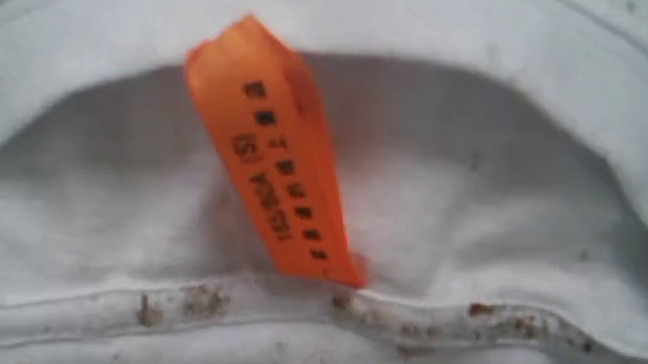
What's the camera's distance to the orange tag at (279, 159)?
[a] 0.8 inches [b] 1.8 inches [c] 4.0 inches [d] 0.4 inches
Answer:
c
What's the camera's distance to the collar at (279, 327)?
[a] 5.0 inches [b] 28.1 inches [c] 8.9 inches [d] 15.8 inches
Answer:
a
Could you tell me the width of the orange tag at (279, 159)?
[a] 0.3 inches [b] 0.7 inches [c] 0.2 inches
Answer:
b
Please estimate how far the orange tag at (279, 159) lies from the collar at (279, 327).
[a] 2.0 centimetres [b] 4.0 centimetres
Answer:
b
